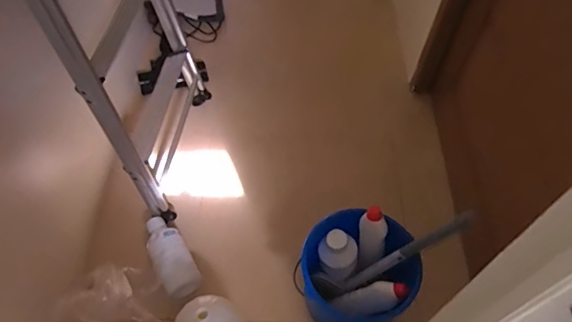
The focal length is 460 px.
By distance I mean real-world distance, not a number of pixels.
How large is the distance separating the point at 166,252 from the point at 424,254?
0.62m

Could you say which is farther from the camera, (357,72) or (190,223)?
(357,72)

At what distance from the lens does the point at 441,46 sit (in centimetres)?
146.0

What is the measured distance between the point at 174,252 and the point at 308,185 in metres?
0.58

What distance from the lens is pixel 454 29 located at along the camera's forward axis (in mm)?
1401

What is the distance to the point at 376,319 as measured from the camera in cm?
104.4

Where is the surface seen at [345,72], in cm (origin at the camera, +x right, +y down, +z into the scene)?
(21.2, -31.5, 165.8)

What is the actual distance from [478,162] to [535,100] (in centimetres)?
27.4

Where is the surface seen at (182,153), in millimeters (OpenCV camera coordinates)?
(-311, -23, 1397)

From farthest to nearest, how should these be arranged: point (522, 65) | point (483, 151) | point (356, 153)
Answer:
point (356, 153)
point (483, 151)
point (522, 65)

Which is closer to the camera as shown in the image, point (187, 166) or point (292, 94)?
point (187, 166)

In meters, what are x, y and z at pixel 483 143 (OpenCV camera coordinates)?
(0.625, -0.056, 1.470)

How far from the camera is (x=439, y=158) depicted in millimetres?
1555

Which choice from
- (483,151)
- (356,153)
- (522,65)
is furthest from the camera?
(356,153)

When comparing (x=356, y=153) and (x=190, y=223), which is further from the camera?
(x=356, y=153)

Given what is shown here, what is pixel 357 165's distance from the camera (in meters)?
1.63

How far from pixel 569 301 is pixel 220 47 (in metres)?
1.57

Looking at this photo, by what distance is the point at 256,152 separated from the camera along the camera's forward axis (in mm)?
1638

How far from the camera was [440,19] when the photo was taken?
4.675 feet

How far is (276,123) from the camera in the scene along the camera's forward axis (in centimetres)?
168.8

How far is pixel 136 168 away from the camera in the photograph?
110.9 cm

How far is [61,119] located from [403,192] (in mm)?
1052

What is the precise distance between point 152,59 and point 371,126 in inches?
31.18
